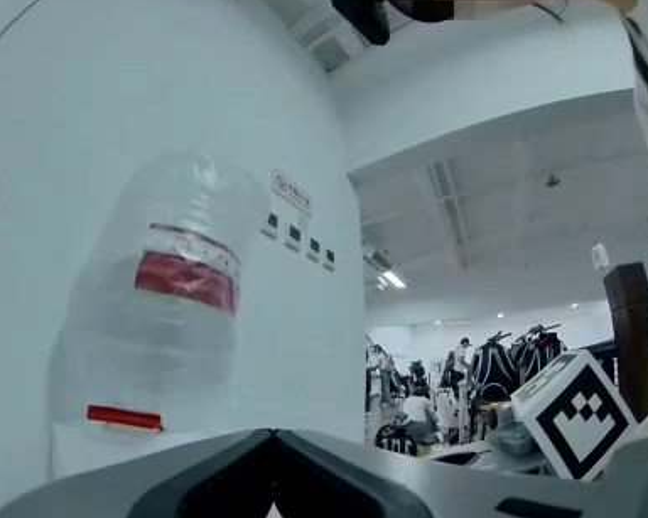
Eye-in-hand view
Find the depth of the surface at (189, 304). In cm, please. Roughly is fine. approx. 32 cm
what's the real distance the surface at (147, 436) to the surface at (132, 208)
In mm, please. approx. 341 mm
